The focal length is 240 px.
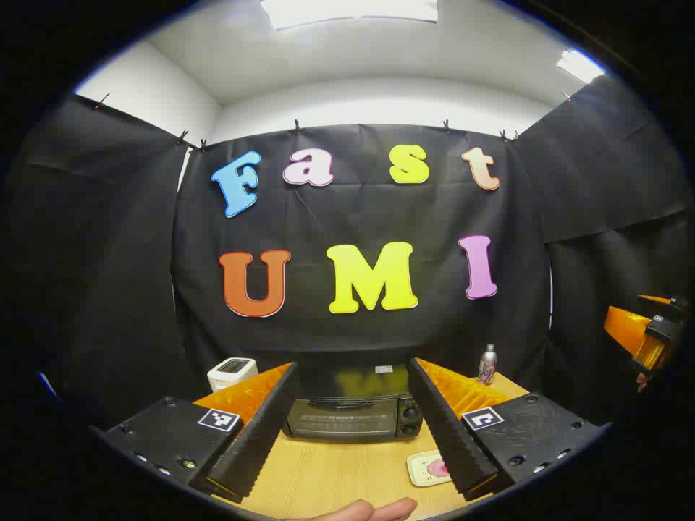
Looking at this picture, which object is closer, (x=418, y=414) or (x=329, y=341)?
(x=418, y=414)

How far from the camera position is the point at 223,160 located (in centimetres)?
92.1

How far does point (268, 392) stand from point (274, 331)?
2.498 feet

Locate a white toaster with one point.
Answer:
(232,373)

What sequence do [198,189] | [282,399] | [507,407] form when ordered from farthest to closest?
[198,189] → [282,399] → [507,407]

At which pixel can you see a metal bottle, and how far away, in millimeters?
[487,364], 557 millimeters

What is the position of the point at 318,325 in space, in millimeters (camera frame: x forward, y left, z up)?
(787, 103, -263)

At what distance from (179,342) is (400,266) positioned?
0.97 meters

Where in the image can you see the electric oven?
(352,416)

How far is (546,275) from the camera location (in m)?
0.73

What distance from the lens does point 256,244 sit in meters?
0.87

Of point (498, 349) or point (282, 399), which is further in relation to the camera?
point (498, 349)

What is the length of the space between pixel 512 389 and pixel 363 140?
1265 mm

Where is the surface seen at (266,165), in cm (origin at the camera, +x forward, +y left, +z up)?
(91.8, 36.6, 48.7)

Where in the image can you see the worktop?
(329, 477)

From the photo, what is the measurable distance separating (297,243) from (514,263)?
903 mm

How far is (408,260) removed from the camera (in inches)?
32.88

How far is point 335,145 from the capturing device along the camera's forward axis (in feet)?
3.06

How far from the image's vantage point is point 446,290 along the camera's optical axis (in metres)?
0.79

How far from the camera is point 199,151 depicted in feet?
2.98

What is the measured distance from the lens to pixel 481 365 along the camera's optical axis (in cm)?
57.9
